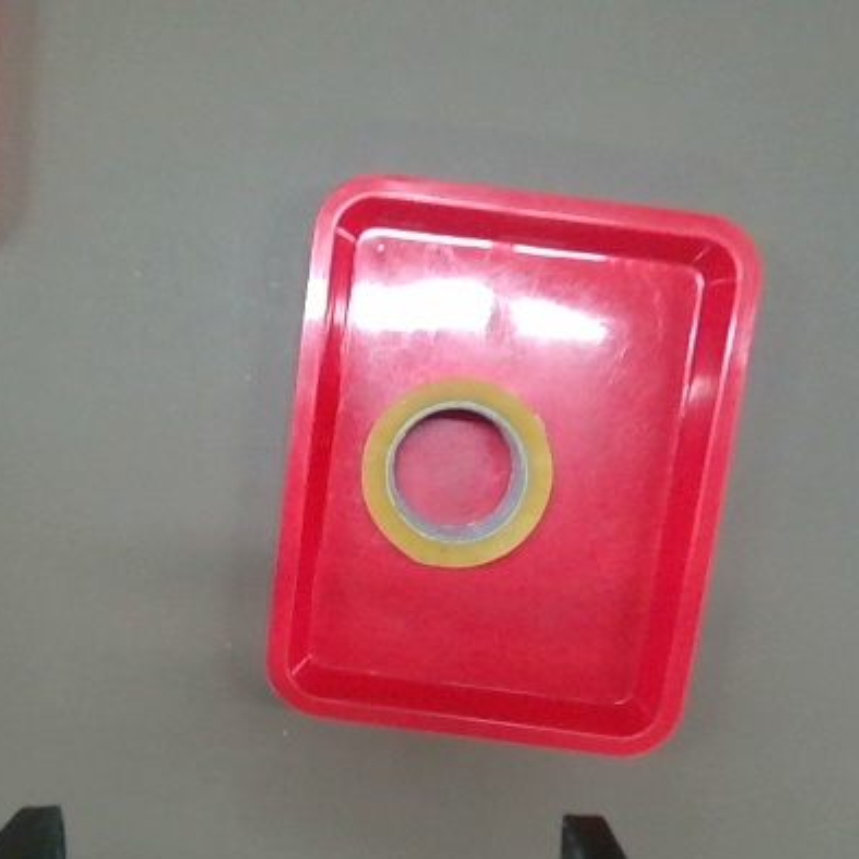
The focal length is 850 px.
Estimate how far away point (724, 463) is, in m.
0.509
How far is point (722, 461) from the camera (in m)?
0.509
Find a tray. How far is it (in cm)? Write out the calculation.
Position in the image: (567, 644)
Opposite edges: (476, 735), (544, 194)
Apparent span = √((544 − 476)² + (735 − 194)²) = 545 px
True span ≈ 33.1 cm
Depth = focal length × true span ÷ apparent span = 850 × 33.1 ÷ 545 = 51.6 cm
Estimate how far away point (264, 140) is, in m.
0.516
